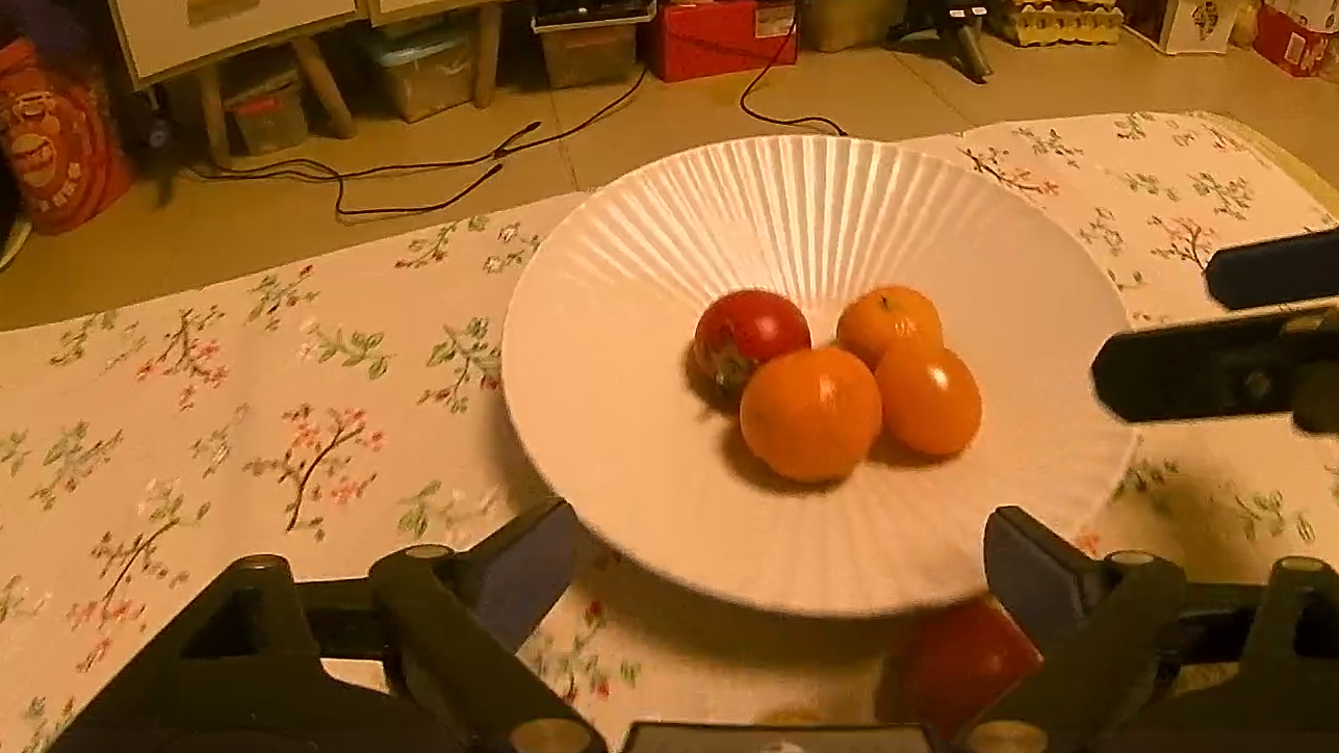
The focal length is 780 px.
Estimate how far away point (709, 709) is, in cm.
19.7
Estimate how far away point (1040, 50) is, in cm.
136.7
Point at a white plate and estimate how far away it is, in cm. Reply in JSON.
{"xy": [806, 218], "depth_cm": 31.6}
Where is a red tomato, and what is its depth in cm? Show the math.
Position in the image: (743, 331)
Edge pixels: (699, 370), (792, 302)
Apparent span = sqrt((792 - 699)^2 + (370 - 302)^2) = 115 px
True span ≈ 3.8 cm
Distance = focal length * true span / apparent span = 780 * 3.8 / 115 = 25.8 cm
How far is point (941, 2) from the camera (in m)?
1.22
